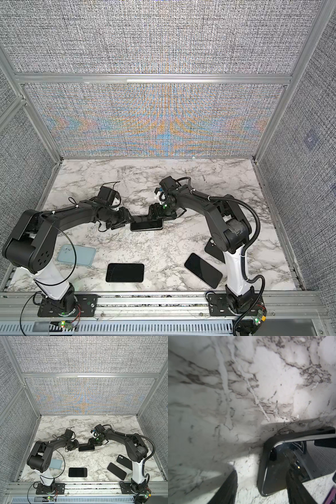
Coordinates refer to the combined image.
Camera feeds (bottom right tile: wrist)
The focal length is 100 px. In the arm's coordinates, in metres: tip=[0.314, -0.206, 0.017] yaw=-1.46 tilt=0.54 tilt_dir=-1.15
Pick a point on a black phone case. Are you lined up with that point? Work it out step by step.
Black phone case: pixel (262, 466)
Where the gripper would land: (253, 466)
Error right in the picture ~ 0.008 m
Error up in the picture ~ 0.001 m
Picture right, in the arm's axes = (cos(yaw), sin(yaw)) = (cos(-1.46), sin(-1.46)) = (0.111, -0.994)
Picture up, in the arm's axes = (-sin(yaw), cos(yaw)) = (0.994, 0.111)
Move = error right * picture right + error up * picture up = 0.008 * (0.111, -0.994) + 0.001 * (0.994, 0.111) = (0.002, -0.008) m
Goal = tip + move = (0.314, -0.206) + (0.002, -0.008) = (0.316, -0.214) m
Length of the move = sqrt(0.002**2 + (-0.008)**2) = 0.008 m
Lined up (within 0.02 m)? 0.008 < 0.02, so yes
